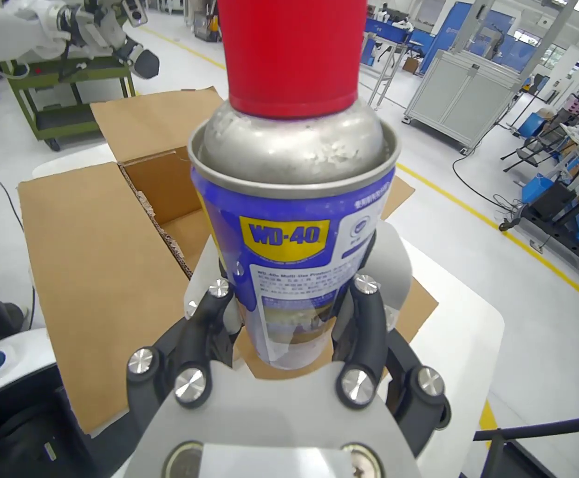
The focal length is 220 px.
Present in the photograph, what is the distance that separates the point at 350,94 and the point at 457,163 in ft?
10.647

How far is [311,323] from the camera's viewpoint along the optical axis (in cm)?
9.4

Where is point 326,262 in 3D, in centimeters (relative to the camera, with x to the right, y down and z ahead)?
(1.1, 0.7, 6.8)

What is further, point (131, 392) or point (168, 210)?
point (168, 210)

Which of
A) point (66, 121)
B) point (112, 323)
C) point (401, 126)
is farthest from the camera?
point (401, 126)

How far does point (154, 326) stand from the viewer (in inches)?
7.56

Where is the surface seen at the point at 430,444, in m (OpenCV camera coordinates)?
(0.208, 0.305, 0.307)

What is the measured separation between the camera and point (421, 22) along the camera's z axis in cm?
401.6

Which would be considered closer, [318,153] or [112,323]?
[318,153]

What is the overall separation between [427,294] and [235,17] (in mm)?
325

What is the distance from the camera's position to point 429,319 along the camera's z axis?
0.432 metres

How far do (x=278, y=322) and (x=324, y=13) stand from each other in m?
0.094

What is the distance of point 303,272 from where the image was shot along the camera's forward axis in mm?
69

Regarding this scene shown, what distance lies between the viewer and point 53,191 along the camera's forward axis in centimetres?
24.2

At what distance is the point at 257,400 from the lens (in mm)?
55

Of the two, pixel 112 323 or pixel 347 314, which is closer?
pixel 347 314

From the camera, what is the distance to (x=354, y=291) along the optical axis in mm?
84

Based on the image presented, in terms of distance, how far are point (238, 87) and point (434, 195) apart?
7.741 feet

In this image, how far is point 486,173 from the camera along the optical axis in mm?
2496

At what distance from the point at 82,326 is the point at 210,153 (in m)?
0.215

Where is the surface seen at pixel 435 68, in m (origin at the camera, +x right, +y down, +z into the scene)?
(1.716, -1.999, 2.371)

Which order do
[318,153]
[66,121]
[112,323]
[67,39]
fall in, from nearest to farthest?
[318,153] < [112,323] < [67,39] < [66,121]

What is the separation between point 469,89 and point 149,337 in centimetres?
346.8
